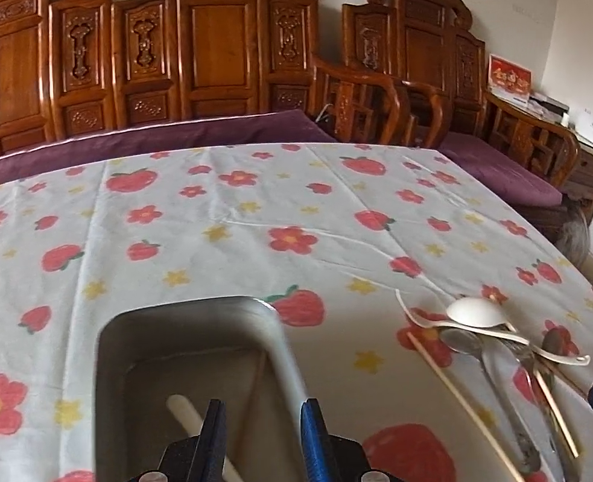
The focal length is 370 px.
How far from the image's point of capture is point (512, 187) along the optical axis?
986 millimetres

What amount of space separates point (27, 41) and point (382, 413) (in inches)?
56.08

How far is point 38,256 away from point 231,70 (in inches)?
39.89

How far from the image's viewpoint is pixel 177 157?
0.593m

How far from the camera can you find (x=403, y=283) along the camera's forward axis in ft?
1.224

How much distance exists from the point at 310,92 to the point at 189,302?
1.181m

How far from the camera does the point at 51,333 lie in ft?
0.874

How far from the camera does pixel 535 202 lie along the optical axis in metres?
1.018

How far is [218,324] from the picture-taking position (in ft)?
0.843

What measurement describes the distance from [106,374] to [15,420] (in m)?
0.097

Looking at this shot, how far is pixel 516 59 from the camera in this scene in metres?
1.501

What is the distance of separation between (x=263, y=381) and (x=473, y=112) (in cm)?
163.7

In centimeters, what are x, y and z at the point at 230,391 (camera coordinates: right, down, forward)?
(-4.7, 10.6, 24.5)

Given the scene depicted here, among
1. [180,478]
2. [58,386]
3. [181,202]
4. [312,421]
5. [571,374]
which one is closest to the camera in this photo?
[180,478]

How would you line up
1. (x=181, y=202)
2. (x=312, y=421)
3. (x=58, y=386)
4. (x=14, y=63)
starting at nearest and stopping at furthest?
(x=312, y=421)
(x=58, y=386)
(x=181, y=202)
(x=14, y=63)

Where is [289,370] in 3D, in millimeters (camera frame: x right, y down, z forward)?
(-4, 82, 227)

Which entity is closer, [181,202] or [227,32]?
[181,202]

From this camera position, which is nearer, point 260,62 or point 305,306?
point 305,306

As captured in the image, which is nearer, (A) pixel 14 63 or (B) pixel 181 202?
(B) pixel 181 202

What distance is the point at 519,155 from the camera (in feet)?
4.255

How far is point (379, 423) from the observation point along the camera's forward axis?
237 millimetres

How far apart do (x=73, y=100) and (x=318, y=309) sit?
116.0 centimetres

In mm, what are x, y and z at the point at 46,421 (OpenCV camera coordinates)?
(-181, 122, 199)
